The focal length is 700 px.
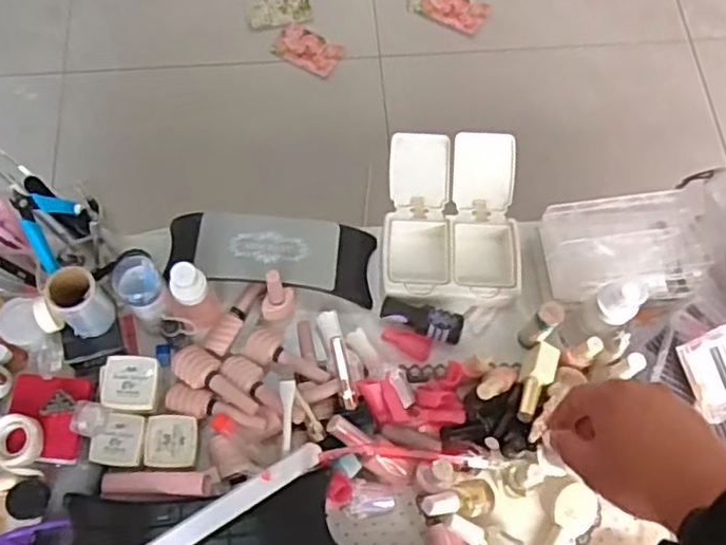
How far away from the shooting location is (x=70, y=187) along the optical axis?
159.6 centimetres

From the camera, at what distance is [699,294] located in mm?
699

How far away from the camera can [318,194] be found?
1.76 metres

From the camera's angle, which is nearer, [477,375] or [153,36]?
[477,375]

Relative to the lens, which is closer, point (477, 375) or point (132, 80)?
point (477, 375)

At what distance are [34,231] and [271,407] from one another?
0.26 metres

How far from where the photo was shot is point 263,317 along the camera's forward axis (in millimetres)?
684

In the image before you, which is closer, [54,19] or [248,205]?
[248,205]

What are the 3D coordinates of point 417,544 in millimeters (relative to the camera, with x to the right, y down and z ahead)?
(49, 246, 637)

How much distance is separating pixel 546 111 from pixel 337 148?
521mm

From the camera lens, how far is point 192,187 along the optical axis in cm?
171.0

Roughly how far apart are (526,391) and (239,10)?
140.3 centimetres

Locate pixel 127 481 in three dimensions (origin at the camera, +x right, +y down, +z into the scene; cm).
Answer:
(-21.2, 18.8, 61.9)

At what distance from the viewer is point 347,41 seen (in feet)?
5.65

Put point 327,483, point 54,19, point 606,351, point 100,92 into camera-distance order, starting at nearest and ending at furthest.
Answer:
point 327,483, point 606,351, point 100,92, point 54,19

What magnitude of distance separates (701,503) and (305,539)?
0.31 m

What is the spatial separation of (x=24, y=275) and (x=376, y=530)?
0.41m

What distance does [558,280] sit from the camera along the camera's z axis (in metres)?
0.68

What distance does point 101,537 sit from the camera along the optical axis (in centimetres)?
54.4

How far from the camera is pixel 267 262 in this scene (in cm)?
68.0

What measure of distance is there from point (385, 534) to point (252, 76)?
1305mm

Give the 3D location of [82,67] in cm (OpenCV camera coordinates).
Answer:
(-66.6, -48.8, 162.7)

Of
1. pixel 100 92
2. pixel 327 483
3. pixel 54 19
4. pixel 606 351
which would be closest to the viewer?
pixel 327 483
